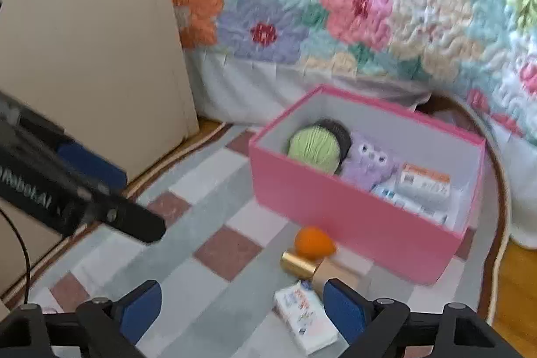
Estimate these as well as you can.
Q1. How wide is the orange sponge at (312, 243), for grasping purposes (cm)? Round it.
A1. 5 centimetres

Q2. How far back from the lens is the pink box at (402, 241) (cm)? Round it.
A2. 33 centimetres

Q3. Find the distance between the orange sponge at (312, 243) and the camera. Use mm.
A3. 385 millimetres

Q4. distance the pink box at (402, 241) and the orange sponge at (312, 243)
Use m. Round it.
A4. 0.11 metres

